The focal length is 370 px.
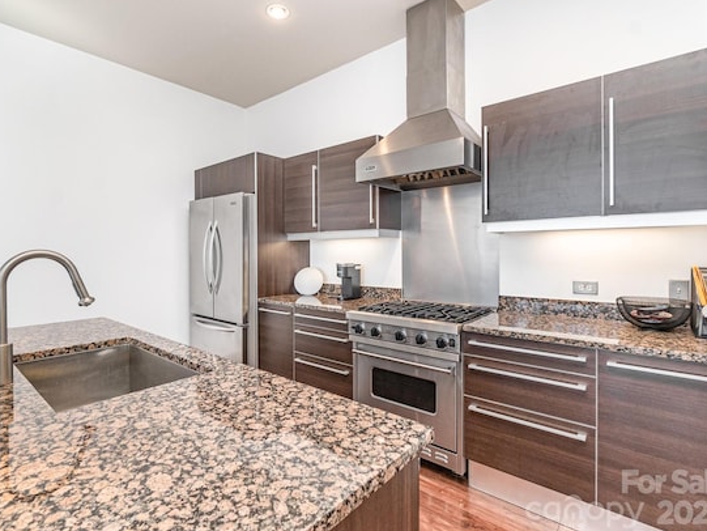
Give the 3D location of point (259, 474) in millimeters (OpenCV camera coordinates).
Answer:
(-161, 355, 627)

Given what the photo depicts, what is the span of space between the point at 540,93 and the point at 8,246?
3.70 m

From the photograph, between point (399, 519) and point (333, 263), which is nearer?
point (399, 519)

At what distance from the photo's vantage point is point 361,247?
132 inches

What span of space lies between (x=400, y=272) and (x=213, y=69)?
8.30ft

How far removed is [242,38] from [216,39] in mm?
213

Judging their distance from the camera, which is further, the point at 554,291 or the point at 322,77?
the point at 322,77

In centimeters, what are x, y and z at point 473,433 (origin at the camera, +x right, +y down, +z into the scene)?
(65, 91, 205)

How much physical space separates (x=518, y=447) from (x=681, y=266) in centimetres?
126

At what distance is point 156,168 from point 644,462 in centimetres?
404

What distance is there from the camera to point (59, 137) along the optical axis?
2915mm

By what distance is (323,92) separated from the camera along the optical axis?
3605 millimetres

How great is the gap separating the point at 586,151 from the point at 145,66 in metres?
3.56

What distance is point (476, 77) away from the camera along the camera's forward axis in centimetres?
270

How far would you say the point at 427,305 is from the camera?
275 cm

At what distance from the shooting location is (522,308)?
8.15ft

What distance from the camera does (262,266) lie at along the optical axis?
10.4 ft

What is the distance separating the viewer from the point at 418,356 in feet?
7.28

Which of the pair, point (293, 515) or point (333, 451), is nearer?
point (293, 515)

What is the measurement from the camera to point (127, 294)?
3289mm

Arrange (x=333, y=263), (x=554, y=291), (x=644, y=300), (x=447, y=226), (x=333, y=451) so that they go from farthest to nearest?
(x=333, y=263), (x=447, y=226), (x=554, y=291), (x=644, y=300), (x=333, y=451)

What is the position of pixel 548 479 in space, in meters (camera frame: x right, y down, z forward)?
(0.93, 1.02, 1.82)

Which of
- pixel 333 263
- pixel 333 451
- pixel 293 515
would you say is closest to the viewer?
pixel 293 515
